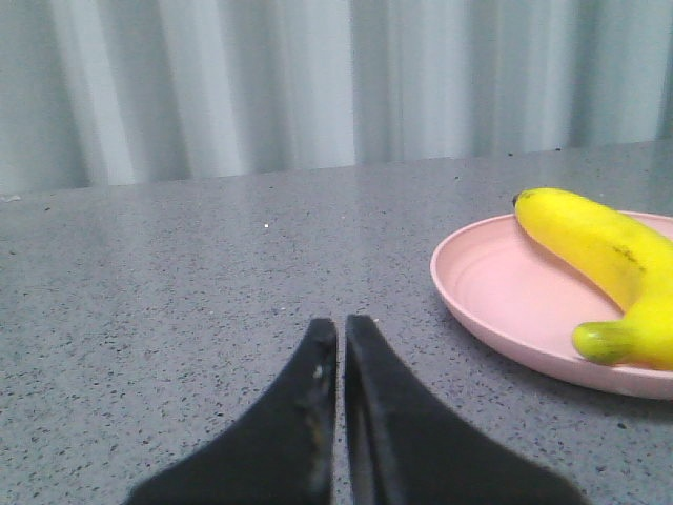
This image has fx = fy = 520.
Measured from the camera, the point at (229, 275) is 0.40 meters away.
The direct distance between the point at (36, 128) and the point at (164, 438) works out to 0.56 meters.
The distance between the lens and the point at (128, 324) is 0.33 meters.
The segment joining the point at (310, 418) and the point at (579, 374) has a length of 0.20 meters.
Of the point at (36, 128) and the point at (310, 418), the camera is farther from the point at (36, 128).
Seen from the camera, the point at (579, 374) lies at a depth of 0.23 meters.
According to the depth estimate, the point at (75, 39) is 0.62 meters from the camera.
